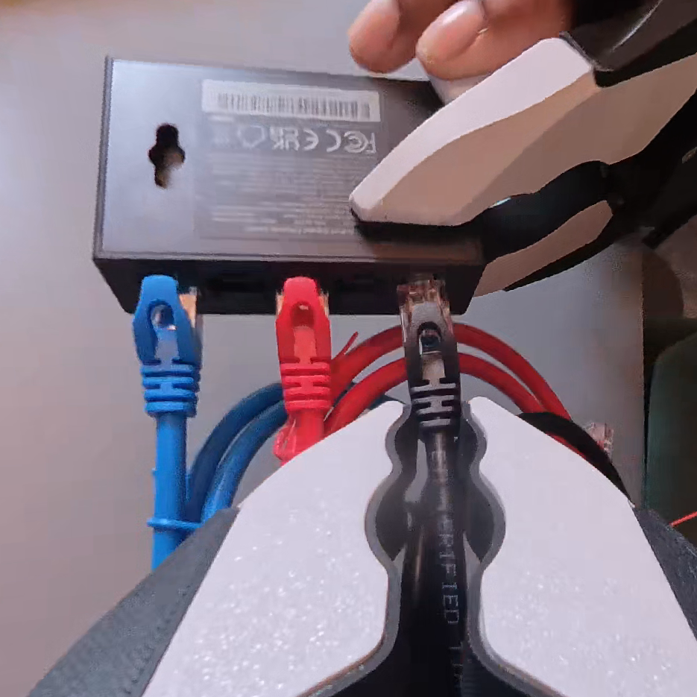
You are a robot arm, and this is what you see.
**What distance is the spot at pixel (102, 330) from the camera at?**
~23.1 cm

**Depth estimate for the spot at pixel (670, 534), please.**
~8.0 cm

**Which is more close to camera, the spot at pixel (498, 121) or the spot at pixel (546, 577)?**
The spot at pixel (546, 577)

